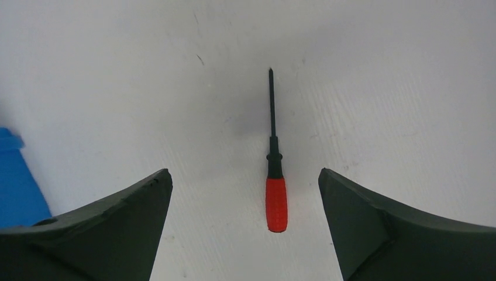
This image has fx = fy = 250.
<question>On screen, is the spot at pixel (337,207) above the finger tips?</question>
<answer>no</answer>
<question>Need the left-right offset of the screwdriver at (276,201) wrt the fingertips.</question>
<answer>right by 29 mm</answer>
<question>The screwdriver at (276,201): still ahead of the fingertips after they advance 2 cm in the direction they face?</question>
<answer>yes</answer>
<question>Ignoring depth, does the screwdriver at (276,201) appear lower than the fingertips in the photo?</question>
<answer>yes</answer>
